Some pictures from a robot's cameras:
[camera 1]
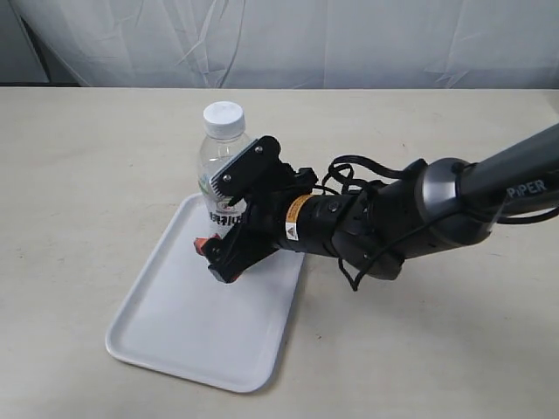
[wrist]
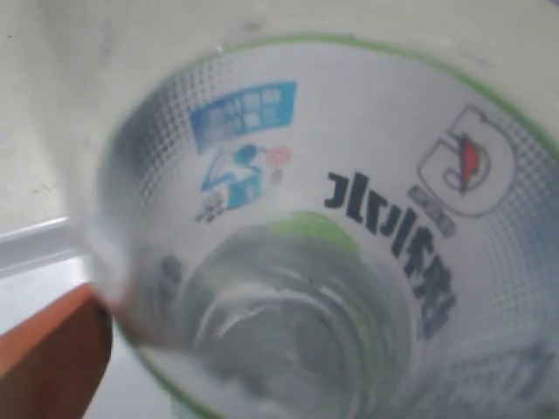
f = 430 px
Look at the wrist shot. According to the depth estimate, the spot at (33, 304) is 7.3 in from the camera.
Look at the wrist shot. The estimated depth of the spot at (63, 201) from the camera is 8.8 in.
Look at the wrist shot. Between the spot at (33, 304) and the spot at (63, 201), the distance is 2.3 in.
